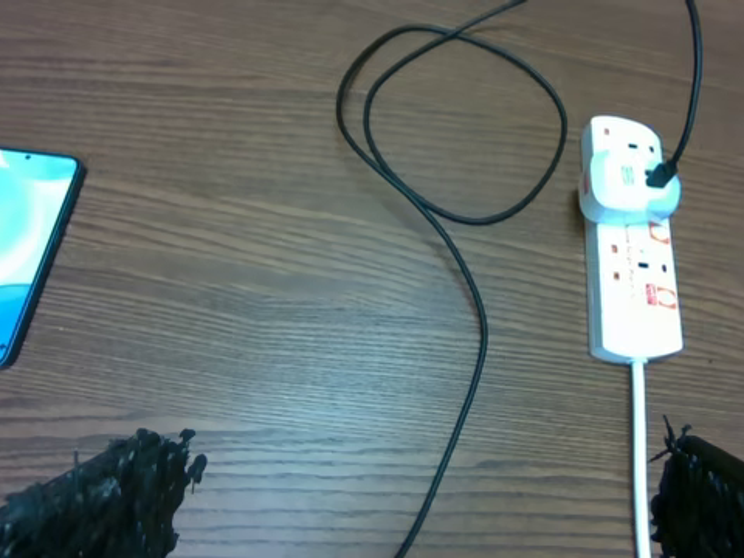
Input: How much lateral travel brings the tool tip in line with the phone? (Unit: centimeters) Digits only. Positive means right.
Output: -29.9
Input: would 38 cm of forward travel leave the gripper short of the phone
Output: no
